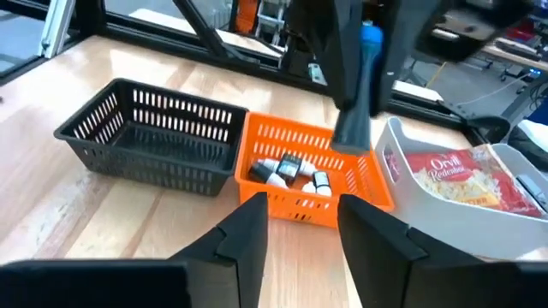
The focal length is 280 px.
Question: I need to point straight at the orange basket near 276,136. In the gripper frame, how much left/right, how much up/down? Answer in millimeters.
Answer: It's 9 mm left and 40 mm down.

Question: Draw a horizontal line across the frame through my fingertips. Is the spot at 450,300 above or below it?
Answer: The spot at 450,300 appears below the fingertips in the frame.

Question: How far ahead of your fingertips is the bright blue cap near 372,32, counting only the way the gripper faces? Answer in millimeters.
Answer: It's 51 mm.

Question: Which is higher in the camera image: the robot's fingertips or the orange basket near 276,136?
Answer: In the camera image, the orange basket near 276,136 appears higher than the robot's fingertips.

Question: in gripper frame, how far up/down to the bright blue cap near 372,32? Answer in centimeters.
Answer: It's 6.5 cm up in the gripper's frame.

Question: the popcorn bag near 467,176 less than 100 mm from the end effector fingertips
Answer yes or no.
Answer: no

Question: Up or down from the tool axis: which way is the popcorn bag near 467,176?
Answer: Move the gripper down.

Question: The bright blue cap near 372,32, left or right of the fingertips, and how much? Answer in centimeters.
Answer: Looks like 3.6 cm right.

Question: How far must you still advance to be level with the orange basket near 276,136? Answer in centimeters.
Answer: 22.2 cm.

